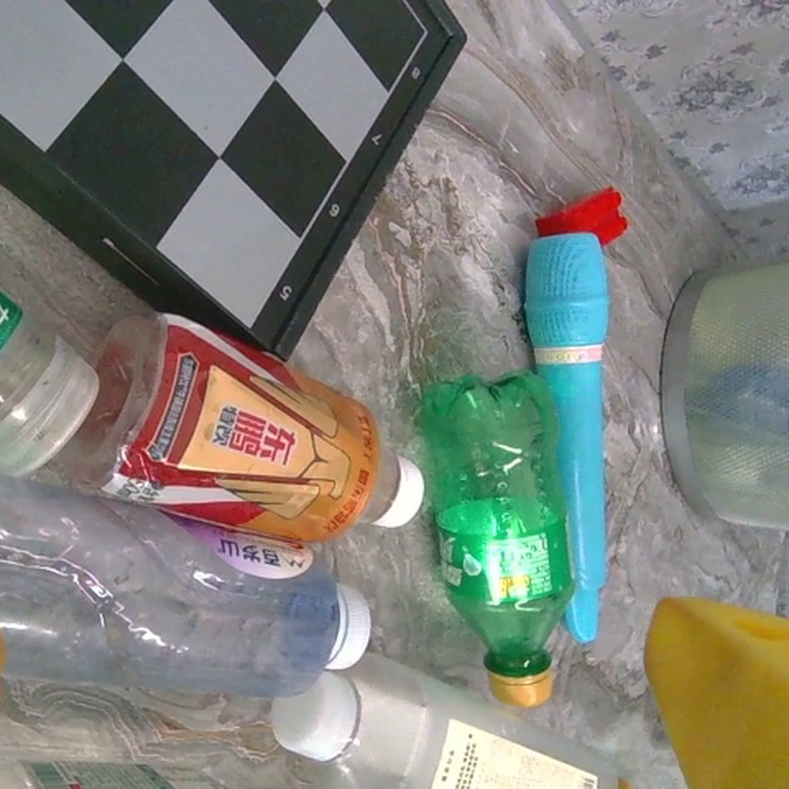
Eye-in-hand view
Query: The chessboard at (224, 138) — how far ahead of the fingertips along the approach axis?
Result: 15.8 centimeters
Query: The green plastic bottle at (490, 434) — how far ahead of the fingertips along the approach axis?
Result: 17.9 centimeters
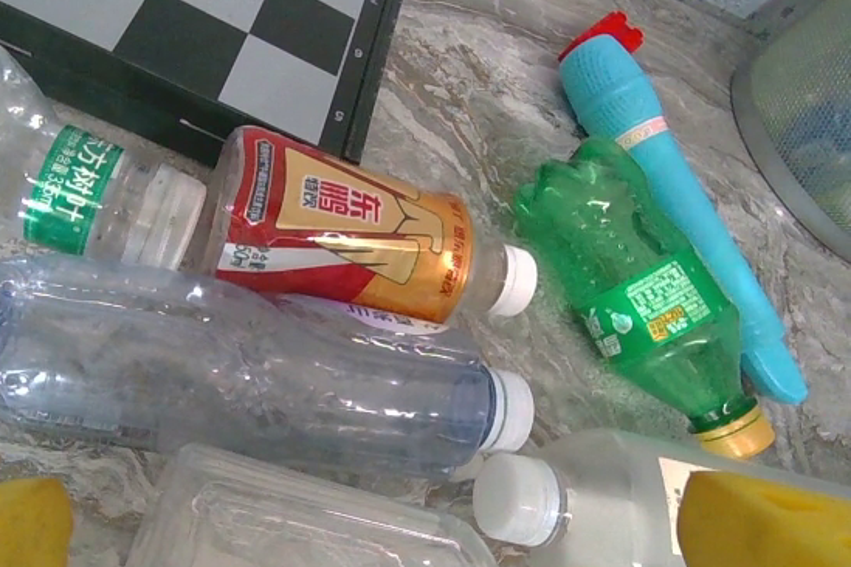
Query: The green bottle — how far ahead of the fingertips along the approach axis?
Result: 17.0 centimeters
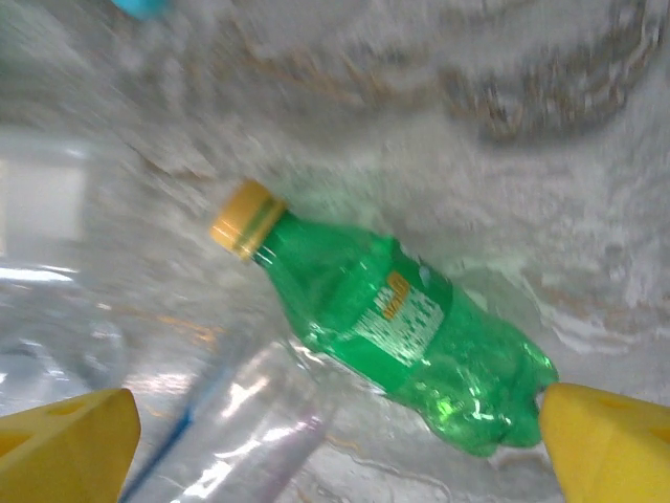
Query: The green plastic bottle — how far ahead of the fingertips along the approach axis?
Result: 6.0 centimeters
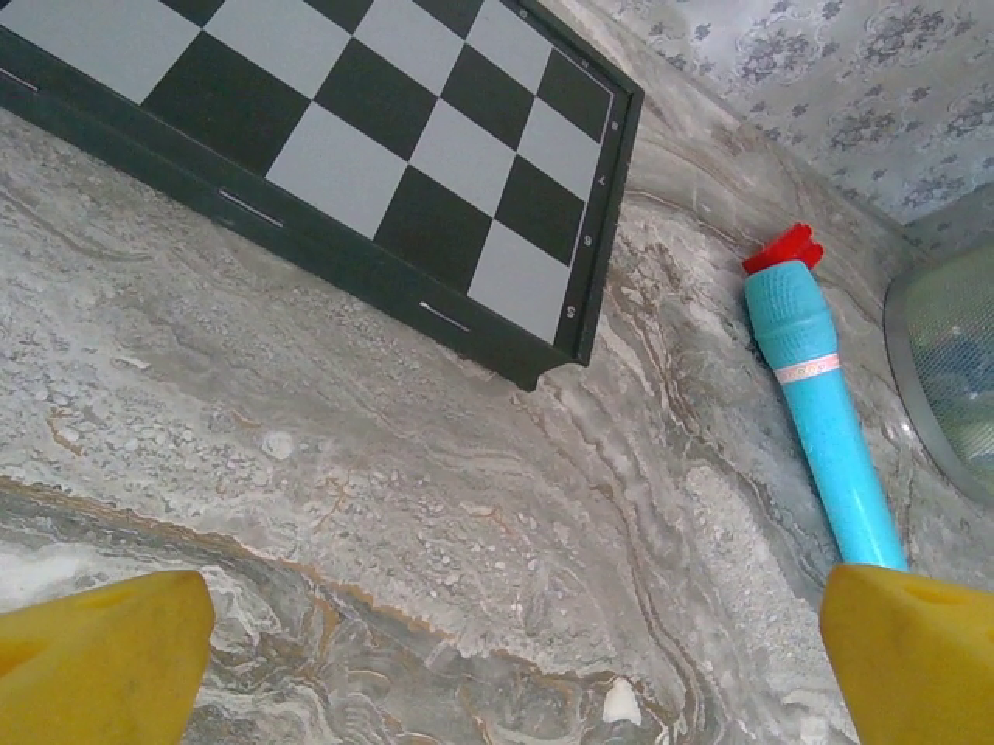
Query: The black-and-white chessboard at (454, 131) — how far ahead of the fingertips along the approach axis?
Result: 19.8 centimeters
